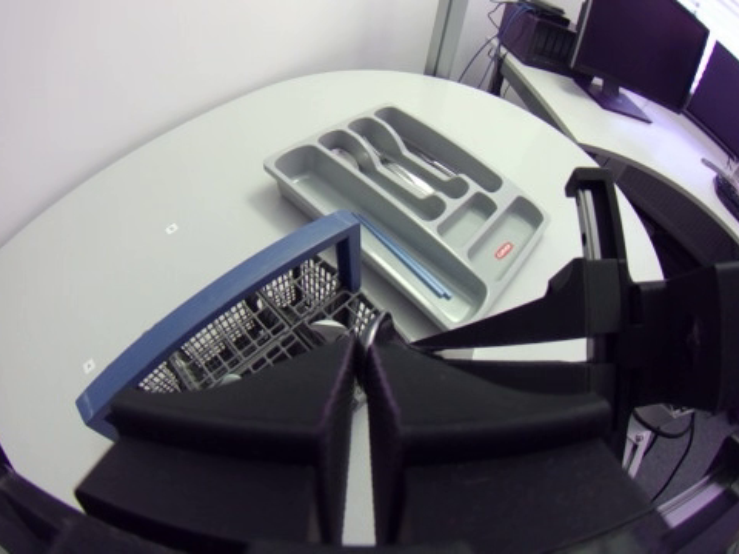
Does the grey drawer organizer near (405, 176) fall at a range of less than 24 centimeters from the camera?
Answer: no
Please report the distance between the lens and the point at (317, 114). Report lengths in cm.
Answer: Roughly 64.2 centimeters.
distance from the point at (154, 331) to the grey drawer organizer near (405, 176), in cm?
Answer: I'd say 47.1 centimeters.
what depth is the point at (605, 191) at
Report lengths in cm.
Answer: I'd say 12.9 centimeters.
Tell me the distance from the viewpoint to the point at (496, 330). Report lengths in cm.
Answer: It's about 12.8 centimeters away.
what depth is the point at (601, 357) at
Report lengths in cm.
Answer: The point at (601, 357) sits about 11.6 centimeters away.
